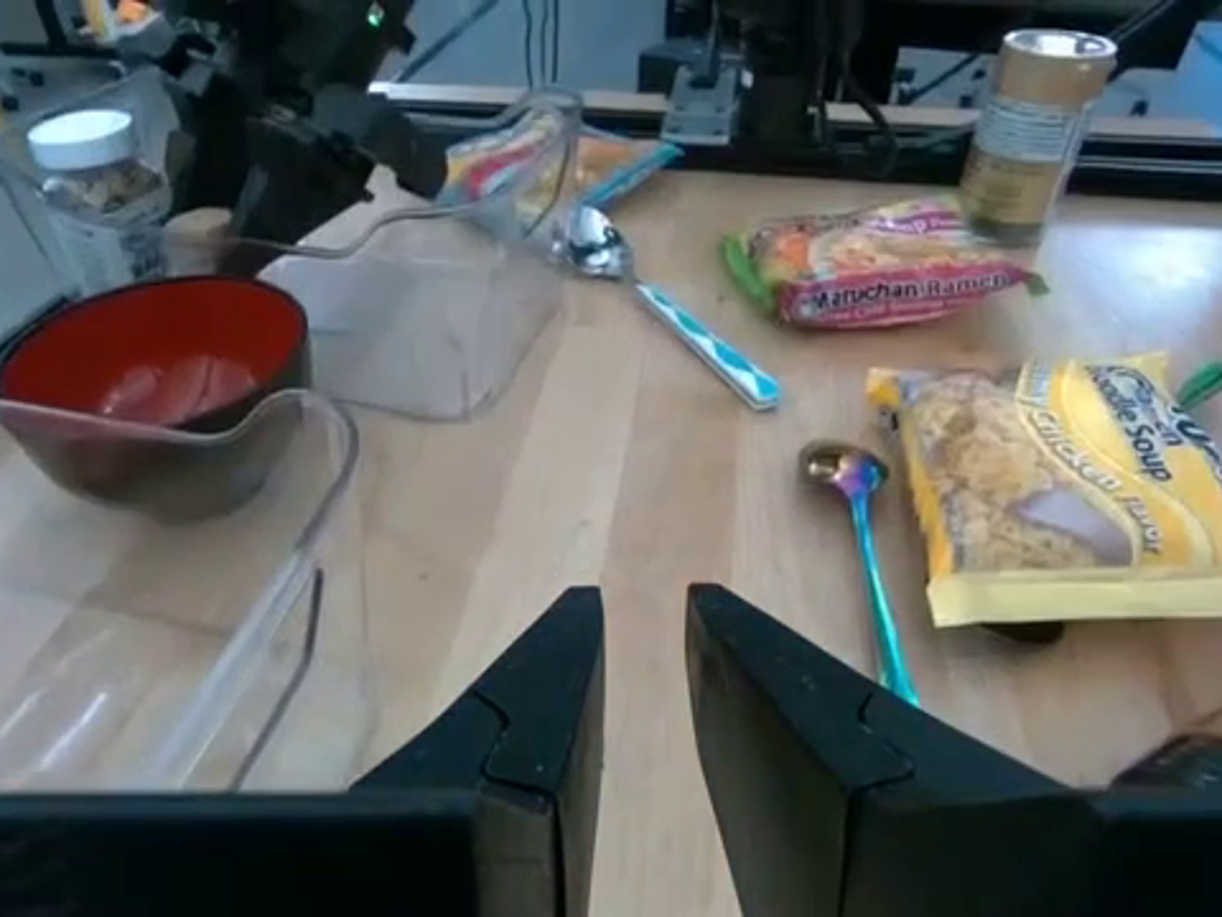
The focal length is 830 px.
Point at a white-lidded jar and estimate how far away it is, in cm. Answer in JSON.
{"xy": [108, 194], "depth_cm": 37.4}
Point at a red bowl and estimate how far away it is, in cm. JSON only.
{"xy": [164, 355], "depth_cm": 34.9}
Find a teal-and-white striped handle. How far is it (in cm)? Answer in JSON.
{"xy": [742, 373], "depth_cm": 38.8}
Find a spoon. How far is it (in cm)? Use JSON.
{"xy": [594, 243], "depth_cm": 48.2}
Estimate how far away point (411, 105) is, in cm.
67.4
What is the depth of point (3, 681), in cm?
27.3
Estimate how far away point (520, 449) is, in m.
0.363
